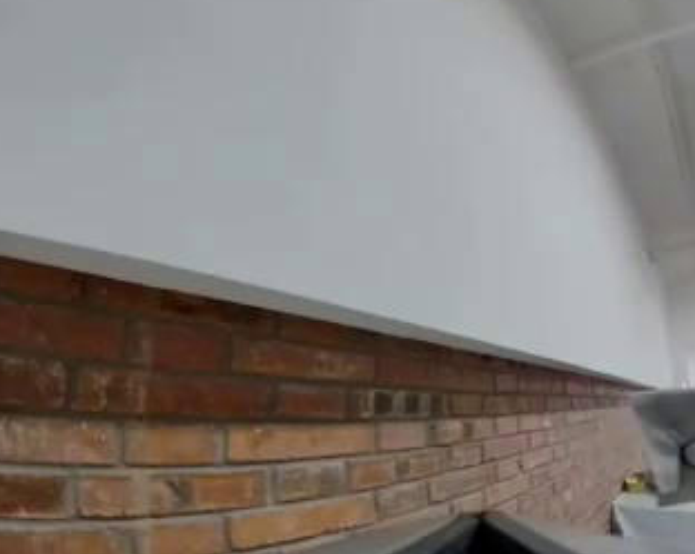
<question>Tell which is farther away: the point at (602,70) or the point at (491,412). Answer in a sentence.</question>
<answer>The point at (602,70) is further away.</answer>
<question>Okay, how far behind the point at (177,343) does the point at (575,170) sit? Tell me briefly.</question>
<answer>Around 68.4 centimetres, I think.</answer>
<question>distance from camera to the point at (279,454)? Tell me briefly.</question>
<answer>Estimated at 43.8 centimetres.</answer>
